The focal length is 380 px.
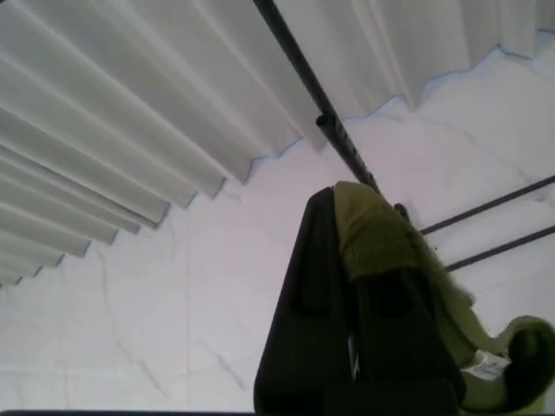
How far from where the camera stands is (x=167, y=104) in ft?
4.419

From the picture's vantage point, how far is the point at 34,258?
6.961 ft

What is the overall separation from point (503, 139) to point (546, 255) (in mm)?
420

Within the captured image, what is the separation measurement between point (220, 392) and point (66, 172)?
1.035 m

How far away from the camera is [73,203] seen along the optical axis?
1.708 metres

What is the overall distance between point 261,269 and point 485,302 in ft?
2.604

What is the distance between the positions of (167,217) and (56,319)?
0.807 m

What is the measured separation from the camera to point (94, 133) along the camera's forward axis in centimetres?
140.1

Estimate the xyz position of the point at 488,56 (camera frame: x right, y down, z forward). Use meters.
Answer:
(0.801, -0.578, 1.358)

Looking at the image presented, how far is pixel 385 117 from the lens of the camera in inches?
58.50

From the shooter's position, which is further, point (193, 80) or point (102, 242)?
point (102, 242)

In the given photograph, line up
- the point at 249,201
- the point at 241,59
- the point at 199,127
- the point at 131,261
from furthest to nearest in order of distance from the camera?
the point at 131,261
the point at 249,201
the point at 199,127
the point at 241,59

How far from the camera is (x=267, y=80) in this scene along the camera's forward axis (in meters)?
1.277

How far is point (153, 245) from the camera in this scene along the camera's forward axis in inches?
73.12

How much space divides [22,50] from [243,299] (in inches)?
41.87

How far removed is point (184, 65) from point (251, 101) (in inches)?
10.88

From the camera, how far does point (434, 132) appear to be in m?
1.346

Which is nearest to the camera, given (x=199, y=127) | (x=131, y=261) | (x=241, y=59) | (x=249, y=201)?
(x=241, y=59)

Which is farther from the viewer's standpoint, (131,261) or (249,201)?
(131,261)

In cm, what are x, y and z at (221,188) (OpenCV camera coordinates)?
(-25.8, -8.9, 178.2)

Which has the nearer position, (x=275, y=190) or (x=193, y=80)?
(x=193, y=80)

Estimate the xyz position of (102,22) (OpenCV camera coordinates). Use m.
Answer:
(-0.495, -0.528, 1.091)

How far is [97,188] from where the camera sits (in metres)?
1.637
